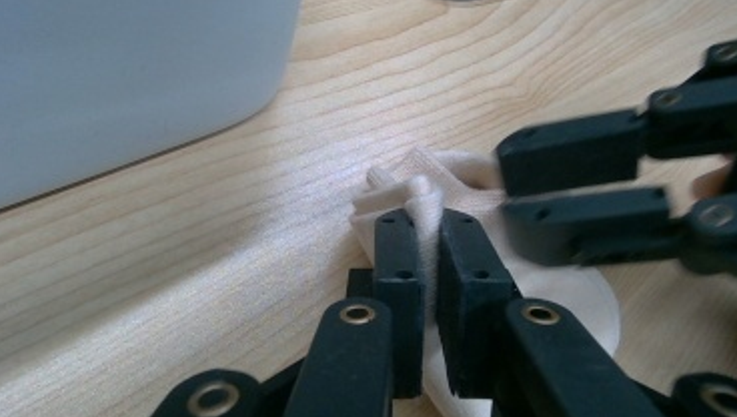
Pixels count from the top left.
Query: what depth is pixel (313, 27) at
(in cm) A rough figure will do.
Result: 20 cm
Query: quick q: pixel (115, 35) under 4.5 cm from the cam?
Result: no
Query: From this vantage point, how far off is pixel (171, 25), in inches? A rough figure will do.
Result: 4 in
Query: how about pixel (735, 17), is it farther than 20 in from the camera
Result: no
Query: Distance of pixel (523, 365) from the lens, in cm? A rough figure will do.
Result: 6 cm
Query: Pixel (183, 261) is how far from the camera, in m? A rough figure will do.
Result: 0.13 m
